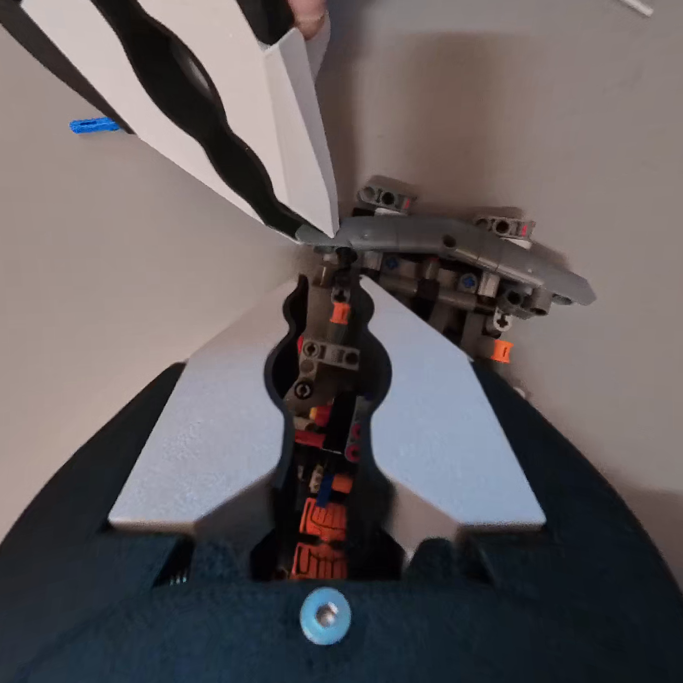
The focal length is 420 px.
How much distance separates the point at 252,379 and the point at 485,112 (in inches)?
6.53

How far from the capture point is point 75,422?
0.606 ft

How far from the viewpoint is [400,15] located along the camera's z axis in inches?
7.00

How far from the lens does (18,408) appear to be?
183mm

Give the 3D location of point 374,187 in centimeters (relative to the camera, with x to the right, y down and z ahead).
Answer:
(1.3, -6.3, 16.7)

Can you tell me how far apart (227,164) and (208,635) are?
12.3 cm

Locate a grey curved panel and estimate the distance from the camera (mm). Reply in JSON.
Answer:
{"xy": [451, 246], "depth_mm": 154}

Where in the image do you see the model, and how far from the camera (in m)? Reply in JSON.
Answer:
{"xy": [326, 420], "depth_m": 0.160}

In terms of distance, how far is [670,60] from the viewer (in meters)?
0.18

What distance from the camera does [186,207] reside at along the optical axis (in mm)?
180

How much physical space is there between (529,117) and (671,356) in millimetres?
125

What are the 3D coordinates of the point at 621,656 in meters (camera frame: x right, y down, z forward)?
(0.032, 0.036, 0.052)

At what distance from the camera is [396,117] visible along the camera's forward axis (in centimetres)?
18.1

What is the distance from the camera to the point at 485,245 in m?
0.15

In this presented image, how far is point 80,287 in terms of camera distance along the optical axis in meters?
0.18

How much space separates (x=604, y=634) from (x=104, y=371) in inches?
7.50
